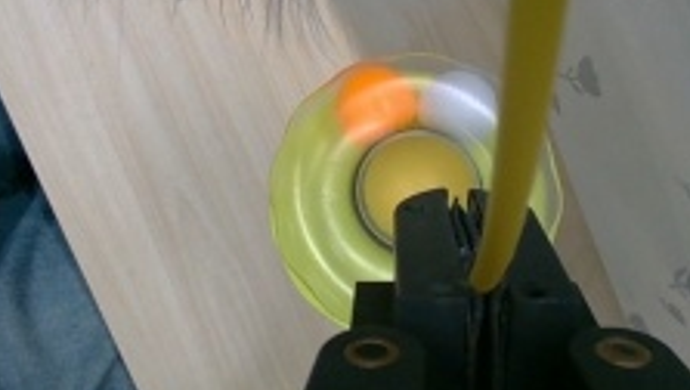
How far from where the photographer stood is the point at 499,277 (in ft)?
0.28

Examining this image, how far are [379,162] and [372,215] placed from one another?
0.044 ft

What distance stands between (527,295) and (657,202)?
207 mm

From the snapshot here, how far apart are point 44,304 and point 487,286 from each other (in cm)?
37.2

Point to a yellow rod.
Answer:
[533,51]

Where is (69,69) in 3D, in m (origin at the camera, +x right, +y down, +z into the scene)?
(-0.144, -0.066, 0.368)

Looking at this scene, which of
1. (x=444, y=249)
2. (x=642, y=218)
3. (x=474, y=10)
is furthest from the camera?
(x=474, y=10)

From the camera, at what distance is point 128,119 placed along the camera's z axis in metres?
0.37

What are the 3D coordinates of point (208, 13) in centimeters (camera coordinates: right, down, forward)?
(-7.1, -9.6, 36.6)

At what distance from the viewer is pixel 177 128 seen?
367mm

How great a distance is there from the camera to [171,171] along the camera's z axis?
1.207 ft

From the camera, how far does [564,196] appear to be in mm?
362

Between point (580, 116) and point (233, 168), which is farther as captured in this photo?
point (233, 168)

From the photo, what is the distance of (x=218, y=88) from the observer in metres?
0.37

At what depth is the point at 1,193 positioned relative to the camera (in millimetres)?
451

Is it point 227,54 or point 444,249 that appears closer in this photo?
point 444,249

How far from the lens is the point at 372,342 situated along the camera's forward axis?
77mm

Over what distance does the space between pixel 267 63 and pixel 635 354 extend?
316 millimetres
